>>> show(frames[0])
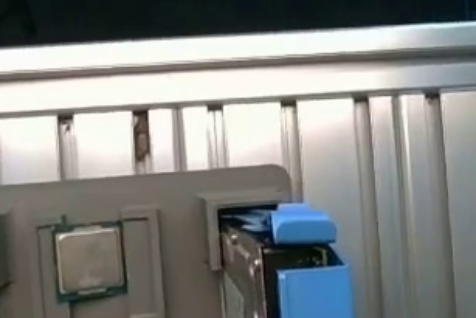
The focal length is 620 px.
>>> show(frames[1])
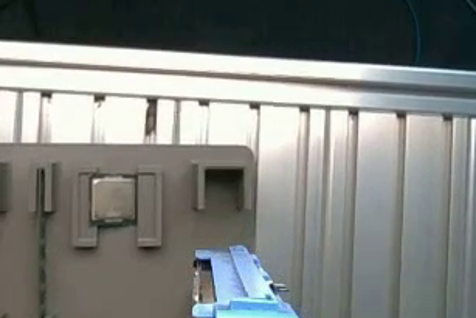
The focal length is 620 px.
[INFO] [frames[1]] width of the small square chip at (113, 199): 1.3 inches
